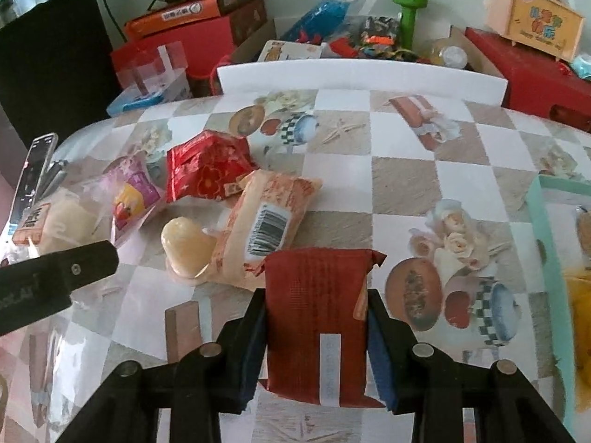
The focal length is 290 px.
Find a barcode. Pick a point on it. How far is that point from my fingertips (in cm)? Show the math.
Where the fingertips would meet: pixel (315, 300), depth ≈ 12.9 cm
Barcode: pixel (267, 231), depth ≈ 17.0 cm
Forward = object depth - fingertip depth = 17.0 - 12.9 = 4.1 cm
Right of the fingertips ≈ -2.8 cm
Down from the fingertips ≈ -3.0 cm
Straight-line distance = √(forward² + right² + down²) = √(4.1² + (-2.8)² + (-3.0)²) = 5.8 cm
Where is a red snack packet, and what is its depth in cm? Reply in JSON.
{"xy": [208, 167], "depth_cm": 21.0}
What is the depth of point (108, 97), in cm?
46.1
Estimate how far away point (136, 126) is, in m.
0.321
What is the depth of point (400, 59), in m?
0.437
